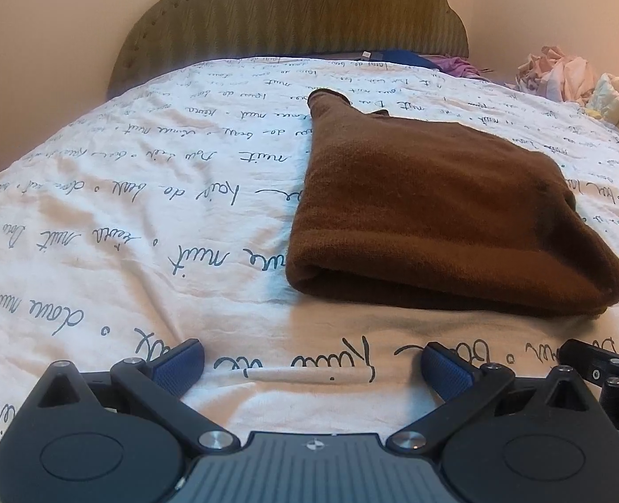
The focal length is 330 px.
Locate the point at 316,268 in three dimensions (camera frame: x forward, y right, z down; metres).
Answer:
(0.149, 0.003, 0.008)

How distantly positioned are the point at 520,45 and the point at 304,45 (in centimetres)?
156.3

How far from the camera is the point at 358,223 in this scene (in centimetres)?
16.0

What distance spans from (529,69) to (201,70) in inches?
44.48

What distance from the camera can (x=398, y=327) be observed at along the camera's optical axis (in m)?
0.146

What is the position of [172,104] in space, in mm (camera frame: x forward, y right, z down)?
(399, -189, -205)

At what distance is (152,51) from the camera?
794 millimetres

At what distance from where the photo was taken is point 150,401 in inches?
2.74

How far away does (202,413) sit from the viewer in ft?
0.371

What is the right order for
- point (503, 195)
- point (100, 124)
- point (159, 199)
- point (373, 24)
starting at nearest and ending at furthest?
point (503, 195) < point (159, 199) < point (100, 124) < point (373, 24)

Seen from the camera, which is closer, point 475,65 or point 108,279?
point 108,279

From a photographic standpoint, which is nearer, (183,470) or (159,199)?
(183,470)

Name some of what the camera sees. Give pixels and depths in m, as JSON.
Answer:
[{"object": "bed", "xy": [142, 219], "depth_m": 0.207}, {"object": "brown garment", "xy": [447, 219], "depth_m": 0.164}]

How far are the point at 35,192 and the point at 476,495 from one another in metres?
0.371

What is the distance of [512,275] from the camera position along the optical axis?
0.470 ft

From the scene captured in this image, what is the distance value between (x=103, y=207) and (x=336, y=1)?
134.1cm

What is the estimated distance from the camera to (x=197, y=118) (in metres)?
0.362

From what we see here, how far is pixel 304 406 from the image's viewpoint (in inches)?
4.66
